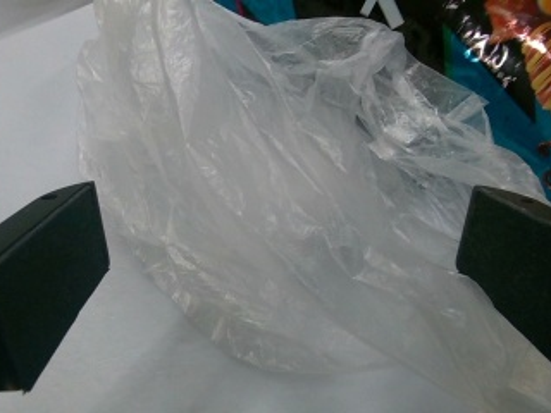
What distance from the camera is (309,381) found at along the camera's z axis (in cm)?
13.1

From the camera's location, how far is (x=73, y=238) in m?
0.079

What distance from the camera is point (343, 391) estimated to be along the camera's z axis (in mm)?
131

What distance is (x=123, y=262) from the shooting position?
5.80 inches

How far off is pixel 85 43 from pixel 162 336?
181 millimetres

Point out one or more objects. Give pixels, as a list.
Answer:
- clear plastic bag (271, 198)

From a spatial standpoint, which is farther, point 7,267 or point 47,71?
point 47,71

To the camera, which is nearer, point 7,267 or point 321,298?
point 7,267

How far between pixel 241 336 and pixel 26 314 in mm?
84

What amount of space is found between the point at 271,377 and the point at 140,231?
7.8 centimetres

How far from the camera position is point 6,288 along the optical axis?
0.059 meters

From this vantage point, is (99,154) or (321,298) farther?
(99,154)

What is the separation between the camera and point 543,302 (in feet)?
0.254

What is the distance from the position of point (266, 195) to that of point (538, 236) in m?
0.106

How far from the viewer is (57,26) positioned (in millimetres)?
223

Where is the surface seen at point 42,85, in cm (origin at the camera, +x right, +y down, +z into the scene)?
(-12.7, -6.6, 19.5)

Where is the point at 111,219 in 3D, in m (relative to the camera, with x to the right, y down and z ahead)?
(-0.071, 0.006, 0.158)

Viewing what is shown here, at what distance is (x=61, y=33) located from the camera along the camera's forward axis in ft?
0.721
